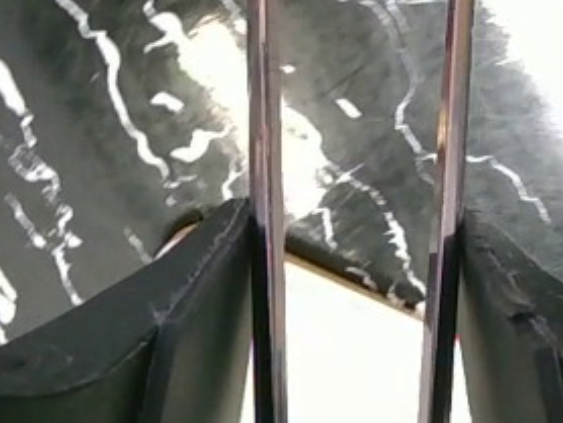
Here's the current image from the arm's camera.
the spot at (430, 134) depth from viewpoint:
11.9 inches
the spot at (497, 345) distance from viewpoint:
4.0 inches
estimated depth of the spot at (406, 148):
12.0 inches
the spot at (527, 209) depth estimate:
12.3 inches
